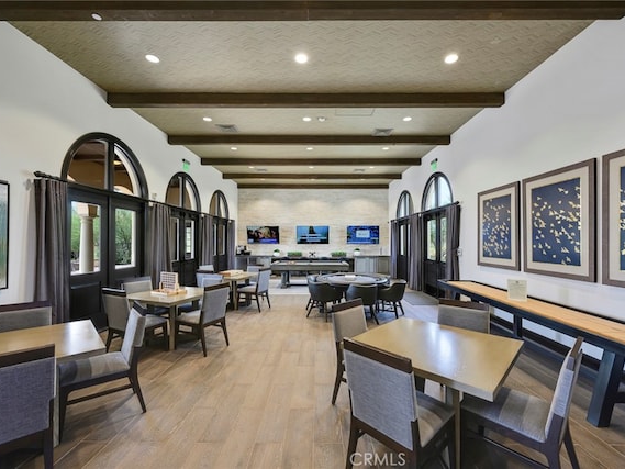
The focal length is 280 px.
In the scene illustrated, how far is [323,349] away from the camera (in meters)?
3.76

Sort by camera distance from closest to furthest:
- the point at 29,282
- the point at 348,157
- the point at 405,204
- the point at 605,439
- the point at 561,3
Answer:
1. the point at 605,439
2. the point at 561,3
3. the point at 29,282
4. the point at 348,157
5. the point at 405,204

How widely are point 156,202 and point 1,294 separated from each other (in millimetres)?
2989

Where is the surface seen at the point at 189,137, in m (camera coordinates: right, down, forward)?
(-2.74, -2.16, 6.22)

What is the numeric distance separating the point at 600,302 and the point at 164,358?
194 inches

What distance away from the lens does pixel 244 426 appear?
2243 mm

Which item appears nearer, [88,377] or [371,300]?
[88,377]

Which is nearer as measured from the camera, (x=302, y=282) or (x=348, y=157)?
(x=348, y=157)

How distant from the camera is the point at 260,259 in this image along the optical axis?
10837mm

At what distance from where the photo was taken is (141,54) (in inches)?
135

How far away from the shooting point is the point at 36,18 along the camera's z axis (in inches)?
105

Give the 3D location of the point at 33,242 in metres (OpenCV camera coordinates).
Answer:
(-3.20, 0.09, 3.23)

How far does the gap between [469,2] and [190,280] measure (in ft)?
25.2

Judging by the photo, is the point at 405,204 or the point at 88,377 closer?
the point at 88,377

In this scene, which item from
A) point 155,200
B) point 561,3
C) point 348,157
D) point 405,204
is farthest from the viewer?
point 405,204

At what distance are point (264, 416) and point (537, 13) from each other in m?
4.35

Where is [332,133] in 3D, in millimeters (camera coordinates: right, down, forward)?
(435, -2184, 5958)

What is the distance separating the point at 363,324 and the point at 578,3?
3.55 m

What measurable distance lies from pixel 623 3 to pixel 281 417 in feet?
15.5

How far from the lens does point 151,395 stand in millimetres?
2692

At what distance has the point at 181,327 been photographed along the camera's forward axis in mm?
4900

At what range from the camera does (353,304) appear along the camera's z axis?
266 centimetres

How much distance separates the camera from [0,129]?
2894 millimetres
